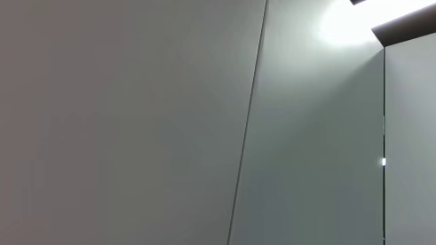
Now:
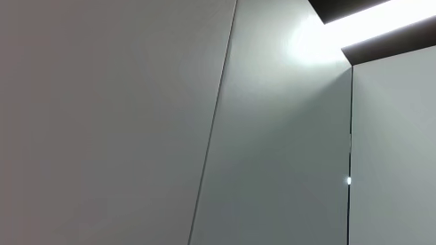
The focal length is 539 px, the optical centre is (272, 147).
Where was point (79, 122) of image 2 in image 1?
[123, 115]
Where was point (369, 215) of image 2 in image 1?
[405, 196]
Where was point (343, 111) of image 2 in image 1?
[376, 94]
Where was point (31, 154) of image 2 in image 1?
[81, 148]
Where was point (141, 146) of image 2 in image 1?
[181, 136]
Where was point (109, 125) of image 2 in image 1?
[151, 117]
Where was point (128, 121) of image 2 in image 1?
[168, 112]
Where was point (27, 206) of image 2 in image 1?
[80, 196]
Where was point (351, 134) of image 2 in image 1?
[384, 116]
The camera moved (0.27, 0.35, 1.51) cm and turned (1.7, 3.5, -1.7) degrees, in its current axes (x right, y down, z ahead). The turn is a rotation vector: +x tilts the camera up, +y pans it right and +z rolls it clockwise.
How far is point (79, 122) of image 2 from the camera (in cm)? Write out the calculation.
Same point in image 1: (123, 115)
Lens distortion: small
With the camera's turn undone = (123, 115) rotated by (-1.7, -3.5, 1.7) degrees = (88, 126)
Parallax in x = 88 - 79 = 9 px, too small to triangulate
Depth ~ 47.1 cm
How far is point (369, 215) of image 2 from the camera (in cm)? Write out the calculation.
Same point in image 1: (405, 196)
Lens distortion: small
With the camera's turn undone = (405, 196) rotated by (-1.7, -3.5, 1.7) degrees = (369, 215)
Parallax in x = 369 - 369 = 0 px, too small to triangulate
Depth ~ 96.3 cm
